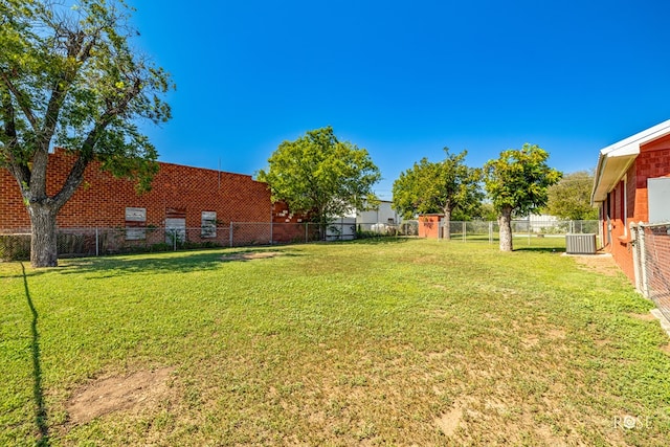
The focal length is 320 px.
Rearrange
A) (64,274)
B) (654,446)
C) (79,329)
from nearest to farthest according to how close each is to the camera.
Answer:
(654,446), (79,329), (64,274)

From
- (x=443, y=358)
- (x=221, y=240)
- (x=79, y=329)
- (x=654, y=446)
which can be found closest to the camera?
(x=654, y=446)

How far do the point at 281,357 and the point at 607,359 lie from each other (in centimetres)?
326

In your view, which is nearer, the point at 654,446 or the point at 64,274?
the point at 654,446

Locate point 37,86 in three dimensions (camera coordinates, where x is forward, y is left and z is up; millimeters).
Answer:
(8602, 8121, 3740)

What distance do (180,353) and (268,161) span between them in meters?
18.1

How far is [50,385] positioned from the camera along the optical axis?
2.72 metres

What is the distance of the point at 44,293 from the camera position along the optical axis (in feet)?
18.7

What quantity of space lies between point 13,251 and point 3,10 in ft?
23.3

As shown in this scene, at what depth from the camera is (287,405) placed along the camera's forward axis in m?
2.46

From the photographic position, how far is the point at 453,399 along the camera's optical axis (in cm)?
254

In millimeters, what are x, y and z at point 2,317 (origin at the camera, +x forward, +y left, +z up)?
(4391, 4626, -1311)

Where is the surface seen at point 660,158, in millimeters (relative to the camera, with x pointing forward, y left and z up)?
(5770, -5945, 1187)

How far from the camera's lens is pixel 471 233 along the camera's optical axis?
29391mm

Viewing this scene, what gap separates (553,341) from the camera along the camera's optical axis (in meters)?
3.62

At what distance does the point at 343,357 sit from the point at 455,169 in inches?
997

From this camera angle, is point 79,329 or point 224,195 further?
point 224,195

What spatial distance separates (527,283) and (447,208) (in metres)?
20.3

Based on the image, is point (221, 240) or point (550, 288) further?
point (221, 240)

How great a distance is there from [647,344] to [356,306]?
136 inches

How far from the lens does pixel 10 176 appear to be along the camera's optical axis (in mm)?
11344

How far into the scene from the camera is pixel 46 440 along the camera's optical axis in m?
2.08

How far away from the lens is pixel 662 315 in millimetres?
4348
